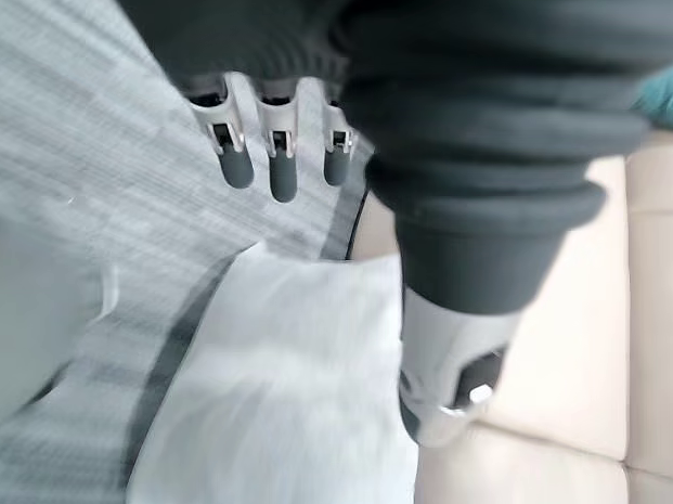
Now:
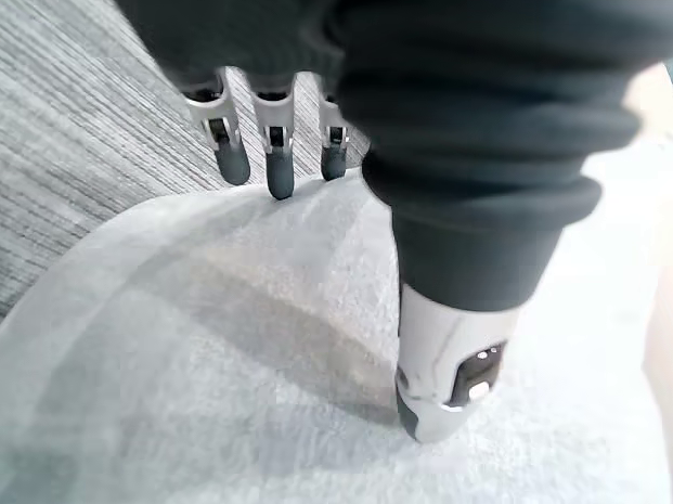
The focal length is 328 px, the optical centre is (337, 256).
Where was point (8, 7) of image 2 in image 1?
[168, 180]
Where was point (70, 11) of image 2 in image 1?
[193, 169]
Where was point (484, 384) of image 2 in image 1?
on the gripper
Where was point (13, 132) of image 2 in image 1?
[185, 244]
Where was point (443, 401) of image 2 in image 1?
on the gripper
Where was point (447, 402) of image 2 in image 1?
on the gripper
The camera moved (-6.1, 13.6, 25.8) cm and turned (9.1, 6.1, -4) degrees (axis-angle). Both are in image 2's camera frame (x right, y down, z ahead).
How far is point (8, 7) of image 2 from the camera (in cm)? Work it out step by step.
Same point in image 1: (168, 180)
Lens distortion: too large to triangulate
Estimated depth: about 25.0 cm
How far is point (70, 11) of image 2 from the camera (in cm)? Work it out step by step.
Same point in image 1: (193, 169)
Lens distortion: small
Without the rotation = (193, 169) rotated by (-9.1, -6.1, 4) degrees = (160, 209)
Shift in y = 209 - 11 = 198 px
Pixels from centre = 209 - 256 = -47 px
Depth = (focal length * move down - pixels from centre * move ahead) / shift = (328 * 13.6 - (-47) * 25.8) / 198 = (4460.8 - (-1212.6)) / 198 = 5673.4 / 198 = 28.7 cm
